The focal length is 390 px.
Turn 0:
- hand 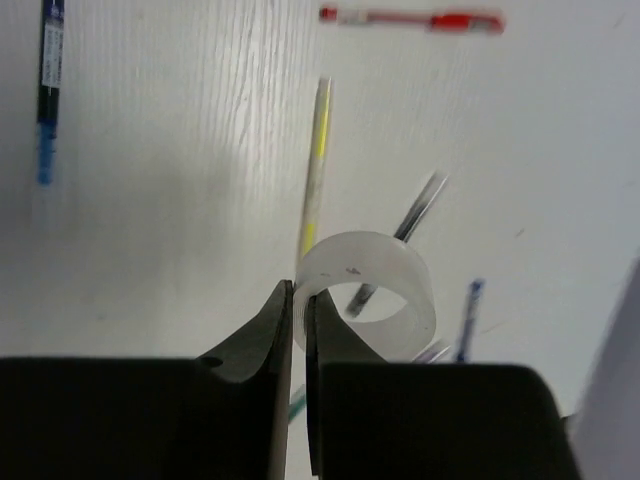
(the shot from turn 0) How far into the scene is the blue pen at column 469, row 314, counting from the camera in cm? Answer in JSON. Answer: {"value_cm": 40.1}
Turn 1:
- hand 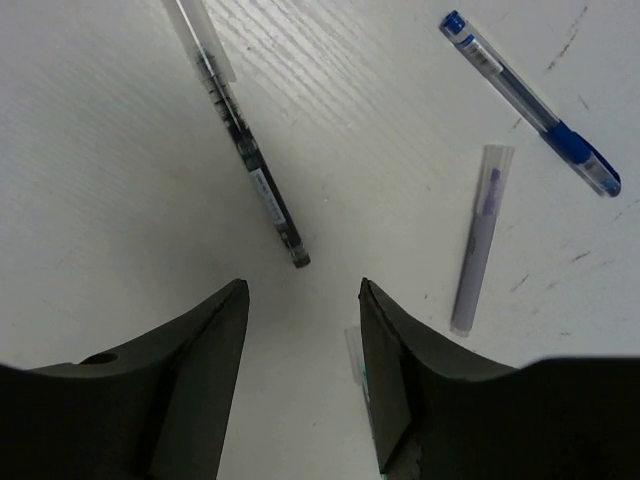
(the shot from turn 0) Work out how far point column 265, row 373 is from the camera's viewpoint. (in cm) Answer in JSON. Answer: {"value_cm": 6.9}
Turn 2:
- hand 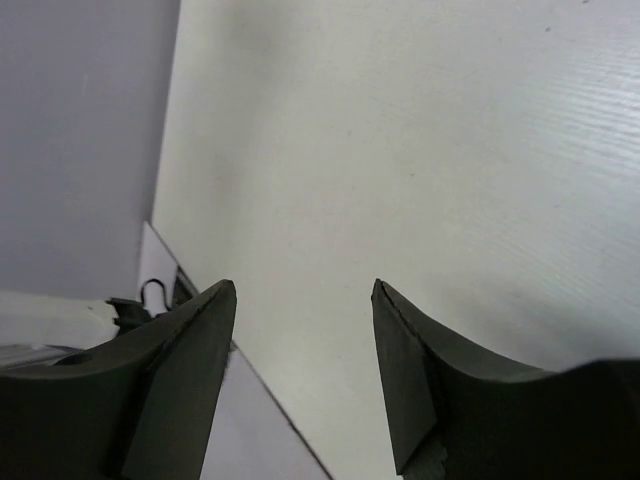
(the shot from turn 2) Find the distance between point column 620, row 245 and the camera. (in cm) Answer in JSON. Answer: {"value_cm": 23.1}
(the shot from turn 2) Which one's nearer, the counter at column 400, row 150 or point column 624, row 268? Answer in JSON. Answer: {"value": "point column 624, row 268"}
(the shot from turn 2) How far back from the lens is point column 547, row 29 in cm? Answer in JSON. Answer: {"value_cm": 25.4}
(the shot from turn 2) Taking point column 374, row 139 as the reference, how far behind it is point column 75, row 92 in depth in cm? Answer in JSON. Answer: {"value_cm": 30.3}
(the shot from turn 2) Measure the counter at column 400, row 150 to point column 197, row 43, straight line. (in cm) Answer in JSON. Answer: {"value_cm": 46.7}
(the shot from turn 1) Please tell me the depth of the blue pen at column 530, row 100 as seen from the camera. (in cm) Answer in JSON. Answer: {"value_cm": 20.4}
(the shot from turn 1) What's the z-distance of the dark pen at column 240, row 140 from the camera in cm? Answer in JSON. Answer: {"value_cm": 18.4}
